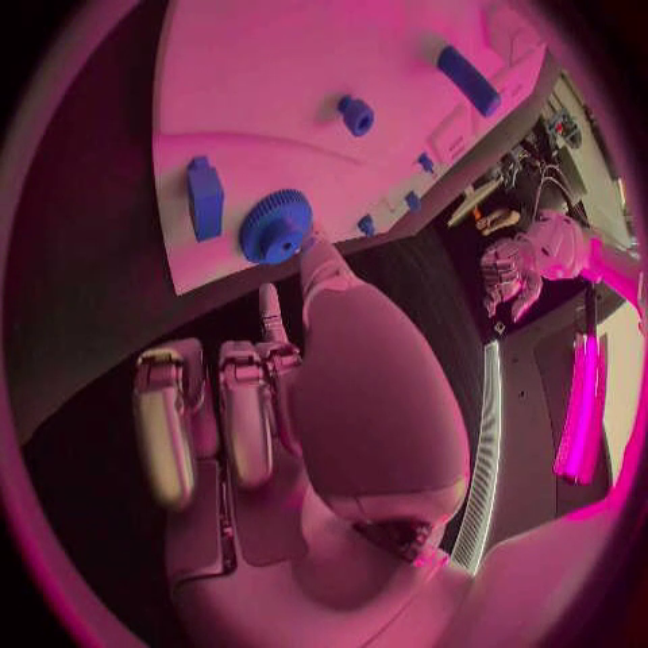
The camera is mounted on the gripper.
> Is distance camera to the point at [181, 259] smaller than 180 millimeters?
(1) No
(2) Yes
(2) Yes
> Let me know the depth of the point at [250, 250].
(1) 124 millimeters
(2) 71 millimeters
(1) 124 millimeters
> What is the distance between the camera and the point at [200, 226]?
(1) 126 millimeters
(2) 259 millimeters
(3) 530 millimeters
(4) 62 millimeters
(4) 62 millimeters
